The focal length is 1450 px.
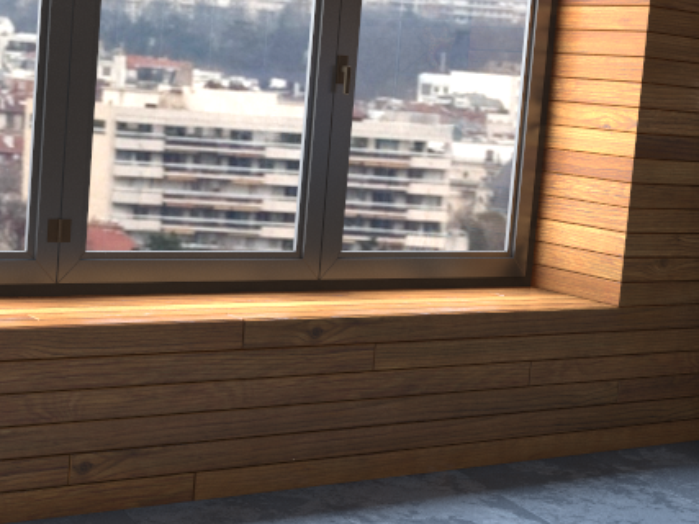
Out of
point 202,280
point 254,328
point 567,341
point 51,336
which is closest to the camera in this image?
point 51,336

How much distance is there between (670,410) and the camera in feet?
17.8

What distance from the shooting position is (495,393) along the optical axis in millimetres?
4877

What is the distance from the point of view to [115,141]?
444 centimetres

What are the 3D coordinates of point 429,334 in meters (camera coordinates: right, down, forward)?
(0.26, 0.23, 4.67)

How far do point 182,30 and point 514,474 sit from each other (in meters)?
1.81

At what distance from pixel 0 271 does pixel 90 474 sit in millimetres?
681

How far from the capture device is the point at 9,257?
4.29 metres

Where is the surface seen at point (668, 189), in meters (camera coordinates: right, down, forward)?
(1.16, -0.26, 5.24)

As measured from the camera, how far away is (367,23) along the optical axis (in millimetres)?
4930

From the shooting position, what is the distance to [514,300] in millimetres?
5117

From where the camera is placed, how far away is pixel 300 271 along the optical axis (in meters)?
4.89

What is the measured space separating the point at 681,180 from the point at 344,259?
1295mm

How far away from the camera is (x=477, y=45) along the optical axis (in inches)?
206

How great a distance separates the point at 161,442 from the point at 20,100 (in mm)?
1076

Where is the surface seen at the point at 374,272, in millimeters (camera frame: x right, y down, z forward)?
(87, 37, 5077)

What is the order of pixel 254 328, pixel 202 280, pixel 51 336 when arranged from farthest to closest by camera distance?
pixel 202 280
pixel 254 328
pixel 51 336

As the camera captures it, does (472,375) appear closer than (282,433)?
No

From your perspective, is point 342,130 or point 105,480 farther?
point 342,130

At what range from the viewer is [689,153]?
5.28m

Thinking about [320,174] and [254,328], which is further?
[320,174]

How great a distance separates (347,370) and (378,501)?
0.41m

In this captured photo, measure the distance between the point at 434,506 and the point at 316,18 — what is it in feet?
5.38
